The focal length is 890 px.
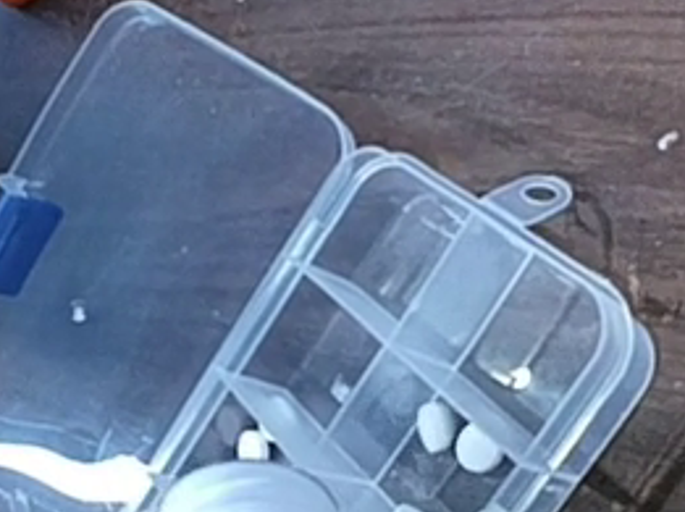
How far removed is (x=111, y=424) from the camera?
204 mm

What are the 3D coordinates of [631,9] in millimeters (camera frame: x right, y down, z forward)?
(52, -44, 151)

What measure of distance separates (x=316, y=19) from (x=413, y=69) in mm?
37

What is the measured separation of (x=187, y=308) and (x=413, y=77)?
0.240 feet

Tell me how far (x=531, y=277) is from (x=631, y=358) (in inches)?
0.82

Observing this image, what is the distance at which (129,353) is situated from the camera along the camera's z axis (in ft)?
0.688

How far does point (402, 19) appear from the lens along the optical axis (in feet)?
0.617

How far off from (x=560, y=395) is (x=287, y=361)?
0.054 meters

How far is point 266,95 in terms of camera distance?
208 mm

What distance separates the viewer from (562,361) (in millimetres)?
133

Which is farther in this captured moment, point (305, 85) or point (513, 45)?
point (305, 85)

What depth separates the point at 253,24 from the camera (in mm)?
224

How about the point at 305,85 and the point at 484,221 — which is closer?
the point at 484,221

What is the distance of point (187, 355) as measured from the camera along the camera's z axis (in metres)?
0.197

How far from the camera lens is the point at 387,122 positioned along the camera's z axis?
0.181 metres

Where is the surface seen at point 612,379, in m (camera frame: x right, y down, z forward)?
(0.038, 0.017, 0.119)

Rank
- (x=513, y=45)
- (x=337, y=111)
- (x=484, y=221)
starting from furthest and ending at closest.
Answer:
(x=337, y=111) > (x=513, y=45) > (x=484, y=221)

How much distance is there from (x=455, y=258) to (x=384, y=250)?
15 millimetres

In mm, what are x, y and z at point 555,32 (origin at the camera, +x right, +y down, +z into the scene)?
(40, -42, 161)

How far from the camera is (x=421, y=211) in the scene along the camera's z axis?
0.152 metres

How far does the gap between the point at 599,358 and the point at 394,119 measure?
76 mm

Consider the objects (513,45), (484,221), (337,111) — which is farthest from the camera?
(337,111)
